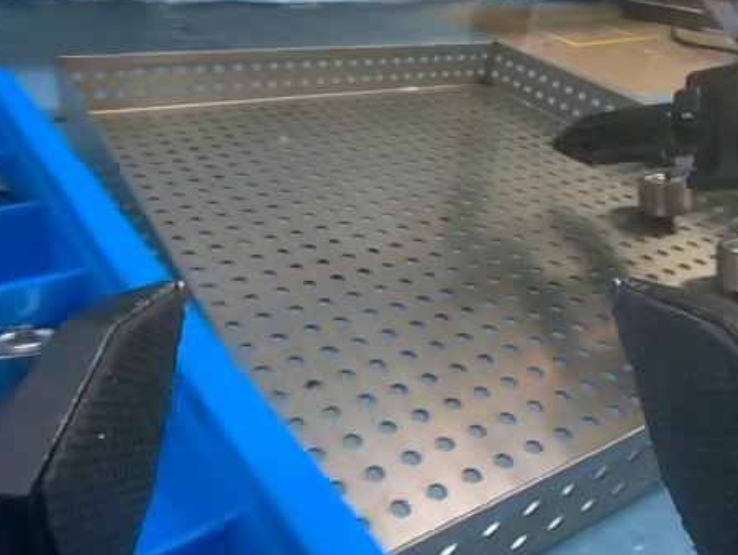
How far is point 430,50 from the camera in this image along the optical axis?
0.575 metres

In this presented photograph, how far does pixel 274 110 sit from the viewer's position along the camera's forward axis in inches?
19.27

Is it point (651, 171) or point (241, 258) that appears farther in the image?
point (651, 171)

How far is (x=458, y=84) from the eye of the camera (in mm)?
609

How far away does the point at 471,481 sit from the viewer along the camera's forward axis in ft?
0.701

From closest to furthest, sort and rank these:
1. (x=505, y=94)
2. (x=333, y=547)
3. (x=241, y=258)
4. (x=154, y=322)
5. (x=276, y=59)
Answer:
(x=154, y=322)
(x=333, y=547)
(x=241, y=258)
(x=276, y=59)
(x=505, y=94)

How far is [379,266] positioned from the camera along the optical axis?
32.1 centimetres

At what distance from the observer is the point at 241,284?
29.3 cm

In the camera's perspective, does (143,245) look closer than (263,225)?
Yes

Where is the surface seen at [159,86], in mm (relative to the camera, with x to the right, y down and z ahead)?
(-153, -140, 458)

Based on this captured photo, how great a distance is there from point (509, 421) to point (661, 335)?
0.515 ft

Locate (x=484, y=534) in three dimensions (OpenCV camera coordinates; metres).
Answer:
(0.029, 0.066, 0.170)

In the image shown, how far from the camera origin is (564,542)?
7.65 inches

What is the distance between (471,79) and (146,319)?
578mm

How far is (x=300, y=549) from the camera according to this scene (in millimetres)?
130

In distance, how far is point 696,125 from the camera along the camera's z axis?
1.102ft

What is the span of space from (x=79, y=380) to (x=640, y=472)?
18.3 centimetres

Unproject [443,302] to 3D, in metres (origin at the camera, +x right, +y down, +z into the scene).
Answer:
(0.034, 0.012, 0.302)

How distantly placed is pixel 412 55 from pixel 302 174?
22.8 cm

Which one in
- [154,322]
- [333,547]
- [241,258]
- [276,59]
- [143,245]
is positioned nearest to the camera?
[154,322]

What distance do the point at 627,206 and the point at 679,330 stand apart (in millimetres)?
363

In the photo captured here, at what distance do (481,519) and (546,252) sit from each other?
0.218 metres

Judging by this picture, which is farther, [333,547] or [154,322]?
[333,547]
